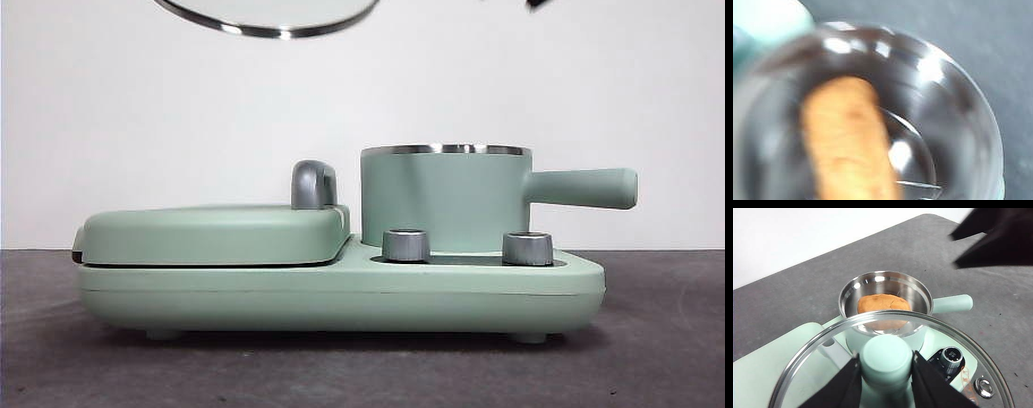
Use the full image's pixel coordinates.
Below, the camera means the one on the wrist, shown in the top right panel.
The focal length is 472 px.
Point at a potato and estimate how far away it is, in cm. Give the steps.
Position in the image: (850, 156)
Edges: (810, 166), (889, 145)
Size in pixels = sqrt((889 - 810)^2 + (166 - 145)^2) = 82 px
True size ≈ 4.6 cm
Depth = focal length * true size / size in pixels = 472 * 4.6 / 82 = 26.5 cm
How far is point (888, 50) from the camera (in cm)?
27.9
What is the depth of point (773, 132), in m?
0.28
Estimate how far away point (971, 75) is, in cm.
44.7
